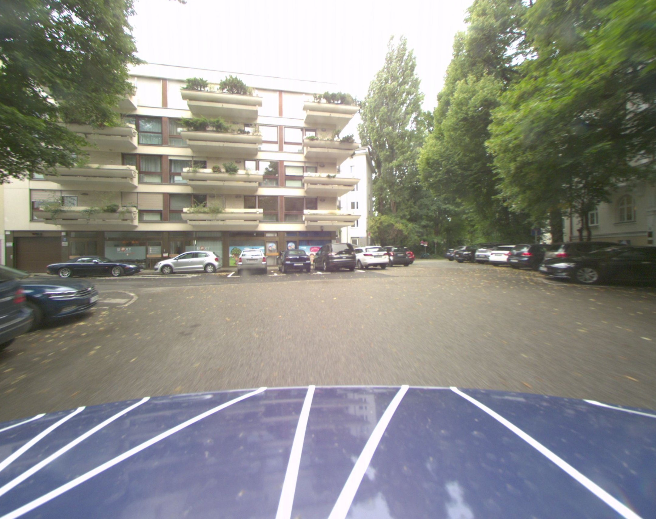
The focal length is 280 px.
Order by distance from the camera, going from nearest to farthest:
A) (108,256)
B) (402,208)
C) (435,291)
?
1. (435,291)
2. (108,256)
3. (402,208)

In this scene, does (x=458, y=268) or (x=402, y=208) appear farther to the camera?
(x=402, y=208)

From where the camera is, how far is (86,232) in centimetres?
1798

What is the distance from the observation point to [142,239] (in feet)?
61.9

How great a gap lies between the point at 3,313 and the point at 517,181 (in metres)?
12.9

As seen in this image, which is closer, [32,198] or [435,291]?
[435,291]

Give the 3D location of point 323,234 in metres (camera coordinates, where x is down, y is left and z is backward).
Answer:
(-2.03, 0.38, -22.31)

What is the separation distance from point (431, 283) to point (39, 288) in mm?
11728

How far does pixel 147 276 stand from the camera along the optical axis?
16308 millimetres

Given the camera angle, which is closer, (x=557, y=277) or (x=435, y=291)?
(x=435, y=291)

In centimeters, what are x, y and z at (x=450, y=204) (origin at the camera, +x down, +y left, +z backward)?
(-824, -1820, -4207)

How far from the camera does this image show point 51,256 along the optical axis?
17637 mm

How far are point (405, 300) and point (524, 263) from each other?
1126 centimetres

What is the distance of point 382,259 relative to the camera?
17.1m

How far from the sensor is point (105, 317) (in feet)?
21.7

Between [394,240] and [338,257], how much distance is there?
2791cm

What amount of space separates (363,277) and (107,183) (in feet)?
57.4

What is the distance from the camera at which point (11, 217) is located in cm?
1673

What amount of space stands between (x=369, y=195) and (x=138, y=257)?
34.0 meters

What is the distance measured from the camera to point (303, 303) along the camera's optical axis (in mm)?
7758

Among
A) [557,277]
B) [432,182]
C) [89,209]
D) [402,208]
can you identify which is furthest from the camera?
[402,208]

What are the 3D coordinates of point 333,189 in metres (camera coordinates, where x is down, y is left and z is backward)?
(-5.30, -0.35, -20.71)

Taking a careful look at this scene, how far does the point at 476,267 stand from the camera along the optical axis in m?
19.0
